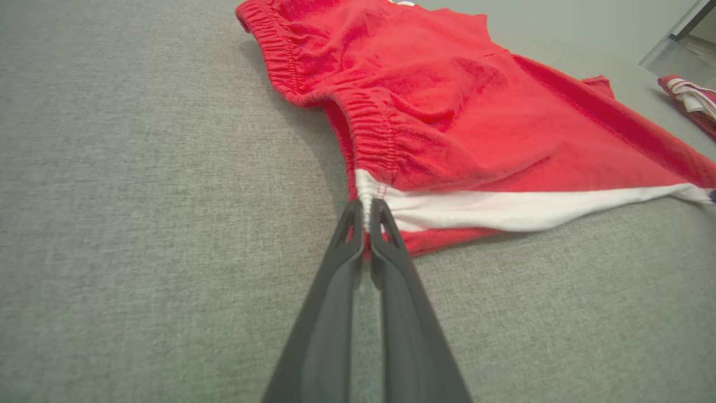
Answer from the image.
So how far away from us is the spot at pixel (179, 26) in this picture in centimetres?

18.4

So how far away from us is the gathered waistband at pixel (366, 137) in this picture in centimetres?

12.9

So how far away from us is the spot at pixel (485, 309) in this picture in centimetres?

11.6

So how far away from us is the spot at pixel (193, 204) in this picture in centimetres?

11.1

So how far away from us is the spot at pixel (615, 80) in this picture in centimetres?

32.1

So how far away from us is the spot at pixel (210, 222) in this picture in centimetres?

10.8

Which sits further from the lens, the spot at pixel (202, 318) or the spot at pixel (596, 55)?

spot at pixel (596, 55)

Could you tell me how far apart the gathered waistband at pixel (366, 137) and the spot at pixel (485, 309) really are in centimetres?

9.2

